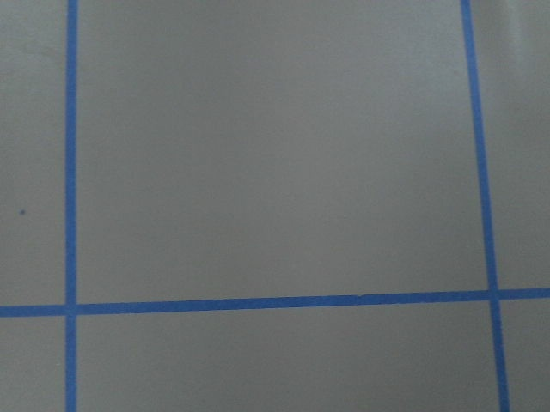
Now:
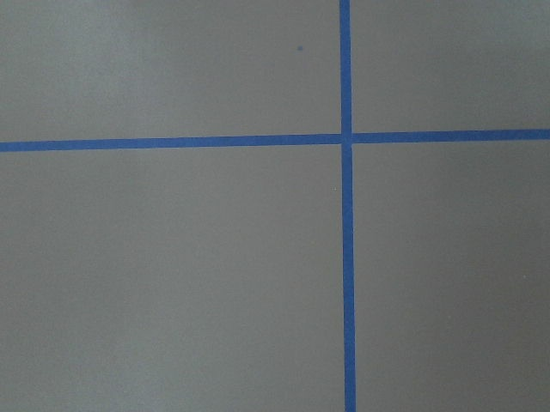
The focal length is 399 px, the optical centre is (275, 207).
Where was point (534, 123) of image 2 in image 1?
[256, 291]
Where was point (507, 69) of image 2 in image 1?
[231, 237]
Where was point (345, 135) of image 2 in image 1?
[70, 306]
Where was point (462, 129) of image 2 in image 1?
[187, 298]
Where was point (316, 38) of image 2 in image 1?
[41, 202]
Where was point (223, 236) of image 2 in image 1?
out of view
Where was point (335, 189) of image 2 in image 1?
[57, 363]
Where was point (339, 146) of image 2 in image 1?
[65, 317]
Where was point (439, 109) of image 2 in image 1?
[165, 278]
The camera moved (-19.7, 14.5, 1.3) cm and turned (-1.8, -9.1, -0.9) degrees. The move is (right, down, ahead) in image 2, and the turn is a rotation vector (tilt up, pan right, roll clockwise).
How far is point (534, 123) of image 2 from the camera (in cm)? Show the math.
In image 1: (256, 291)
Lens distortion: small
With the camera's turn undone = (256, 291) rotated by (1.8, 9.1, 0.9) degrees = (318, 279)
Shift in x = 318 - 534 = -216 px
Pixels from centre = 318 - 275 = 43 px
Depth = (focal length * move right - pixels from centre * move ahead) / shift = (399 * (-19.7) - 43 * 1.3) / (-216) = (-7860.3 - 55.9) / (-216) = -7916.2 / (-216) = 36.6 cm
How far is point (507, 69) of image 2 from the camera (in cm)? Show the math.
In image 1: (231, 237)
Lens distortion: small
With the camera's turn undone = (231, 237) rotated by (1.8, 9.1, 0.9) degrees = (294, 224)
Shift in x = 294 - 507 = -213 px
Pixels from centre = 294 - 275 = 19 px
Depth = (focal length * move right - pixels from centre * move ahead) / shift = (399 * (-19.7) - 19 * 1.3) / (-213) = (-7860.3 - 24.7) / (-213) = -7885 / (-213) = 37.0 cm
